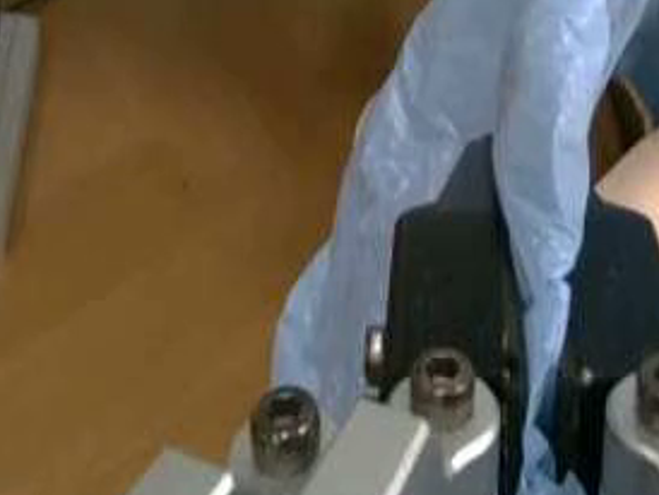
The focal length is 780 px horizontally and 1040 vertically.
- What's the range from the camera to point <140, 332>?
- 0.987 m
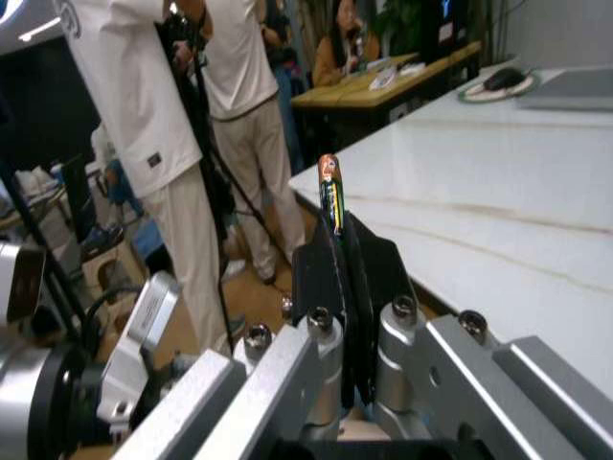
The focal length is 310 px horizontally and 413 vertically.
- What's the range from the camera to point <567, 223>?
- 0.410 m
